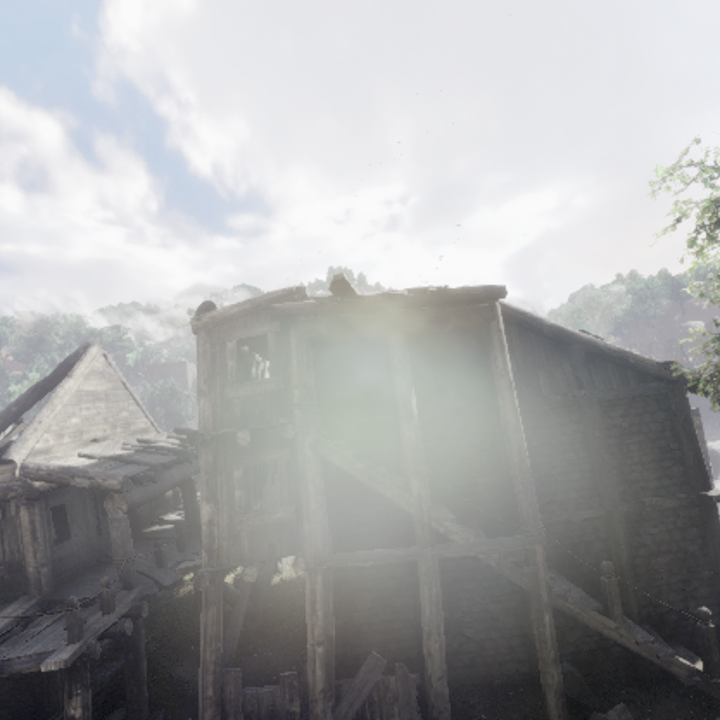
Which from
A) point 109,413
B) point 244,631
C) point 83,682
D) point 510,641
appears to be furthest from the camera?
point 109,413

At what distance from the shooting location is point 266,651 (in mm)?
15662

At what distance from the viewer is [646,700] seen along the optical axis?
42.0ft

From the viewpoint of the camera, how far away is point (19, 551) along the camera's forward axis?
13.2 meters

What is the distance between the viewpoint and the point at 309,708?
11463 millimetres

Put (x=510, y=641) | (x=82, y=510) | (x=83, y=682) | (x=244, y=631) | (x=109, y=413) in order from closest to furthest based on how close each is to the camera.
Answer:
(x=83, y=682) → (x=510, y=641) → (x=82, y=510) → (x=244, y=631) → (x=109, y=413)

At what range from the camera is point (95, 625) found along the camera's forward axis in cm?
1137

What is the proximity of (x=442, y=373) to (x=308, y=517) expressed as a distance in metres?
5.12

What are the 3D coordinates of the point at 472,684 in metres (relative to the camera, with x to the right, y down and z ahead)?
(2.73, 7.79, 13.49)

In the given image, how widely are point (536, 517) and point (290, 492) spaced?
5314 millimetres

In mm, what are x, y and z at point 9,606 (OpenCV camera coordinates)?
(-7597, 5372, 12600)

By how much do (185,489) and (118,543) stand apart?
4.54 m

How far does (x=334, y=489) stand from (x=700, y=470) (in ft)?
30.6

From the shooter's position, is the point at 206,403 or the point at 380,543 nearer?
the point at 206,403

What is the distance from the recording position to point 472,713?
1270 cm

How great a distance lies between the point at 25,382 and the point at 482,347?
162 ft

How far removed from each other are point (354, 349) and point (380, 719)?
8172mm

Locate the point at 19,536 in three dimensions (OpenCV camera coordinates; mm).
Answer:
(-7799, 4052, 13250)

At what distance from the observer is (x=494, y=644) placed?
13.7m

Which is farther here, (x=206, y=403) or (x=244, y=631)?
(x=244, y=631)

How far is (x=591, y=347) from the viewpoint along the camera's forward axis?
1442 centimetres

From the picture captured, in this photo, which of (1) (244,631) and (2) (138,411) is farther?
(2) (138,411)

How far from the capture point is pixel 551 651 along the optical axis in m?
11.5
